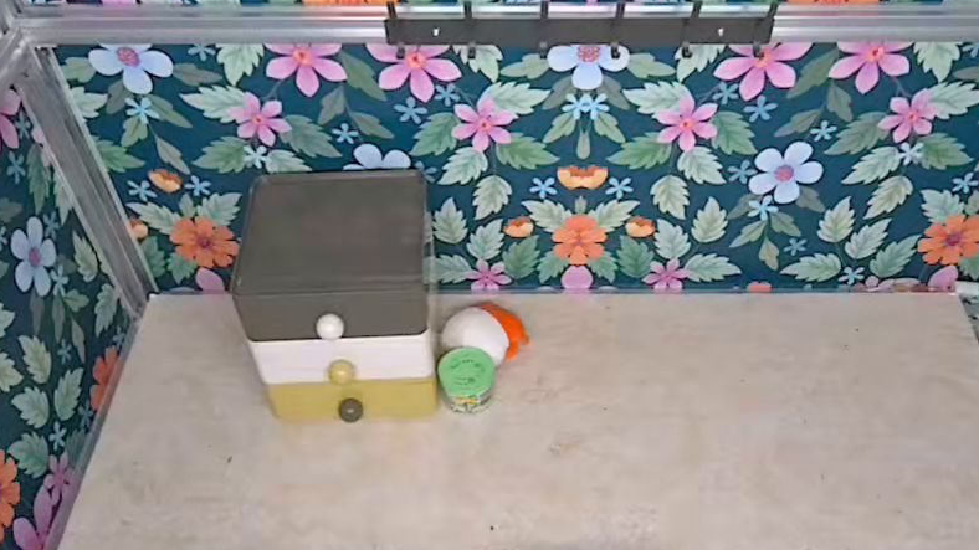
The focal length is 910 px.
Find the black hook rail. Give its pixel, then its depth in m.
(470, 32), 0.931 m
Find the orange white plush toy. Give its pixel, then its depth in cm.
(478, 324), 111.9 cm
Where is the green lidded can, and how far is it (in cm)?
(467, 378), 107.0 cm
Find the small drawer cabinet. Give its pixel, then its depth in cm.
(333, 306), 95.6 cm
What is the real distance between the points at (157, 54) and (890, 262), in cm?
94.2
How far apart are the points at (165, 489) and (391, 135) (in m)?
0.49
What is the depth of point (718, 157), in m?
1.11
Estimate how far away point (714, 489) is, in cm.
104.0
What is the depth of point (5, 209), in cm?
97.5
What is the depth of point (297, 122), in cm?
105.9
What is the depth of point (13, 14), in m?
0.93
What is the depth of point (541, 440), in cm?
107.8
